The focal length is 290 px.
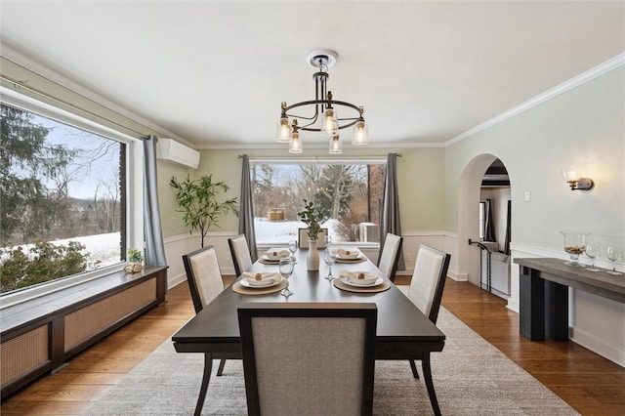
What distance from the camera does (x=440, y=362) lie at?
236 centimetres

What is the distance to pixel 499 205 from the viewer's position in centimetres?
761

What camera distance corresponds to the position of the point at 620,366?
229 cm

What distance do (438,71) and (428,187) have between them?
3.12 m

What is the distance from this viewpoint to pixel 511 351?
2553 millimetres

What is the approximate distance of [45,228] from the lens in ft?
8.43

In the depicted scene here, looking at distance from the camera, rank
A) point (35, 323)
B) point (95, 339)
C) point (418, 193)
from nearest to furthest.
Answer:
point (35, 323) < point (95, 339) < point (418, 193)

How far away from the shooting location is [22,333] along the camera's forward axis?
1.96 m

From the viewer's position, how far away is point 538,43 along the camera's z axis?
6.73ft

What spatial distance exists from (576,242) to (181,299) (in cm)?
441

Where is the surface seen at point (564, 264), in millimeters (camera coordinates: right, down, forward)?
(2259, 502, 2629)

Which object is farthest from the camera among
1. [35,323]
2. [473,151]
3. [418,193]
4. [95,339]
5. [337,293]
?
[418,193]

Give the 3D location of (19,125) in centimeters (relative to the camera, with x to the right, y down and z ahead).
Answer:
(-235, -66, 235)

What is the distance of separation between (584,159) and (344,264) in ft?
7.65

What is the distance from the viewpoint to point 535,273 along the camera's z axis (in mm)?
2754

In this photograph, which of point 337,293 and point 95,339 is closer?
point 337,293

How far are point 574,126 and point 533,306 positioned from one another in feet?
5.60

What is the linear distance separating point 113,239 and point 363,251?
148 inches

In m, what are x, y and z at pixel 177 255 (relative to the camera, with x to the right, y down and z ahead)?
(-2.15, 0.75, 4.68)

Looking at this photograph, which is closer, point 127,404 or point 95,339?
point 127,404

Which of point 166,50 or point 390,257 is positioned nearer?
point 166,50

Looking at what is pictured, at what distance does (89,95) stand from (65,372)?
2.46 meters

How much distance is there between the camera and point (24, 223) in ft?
7.82
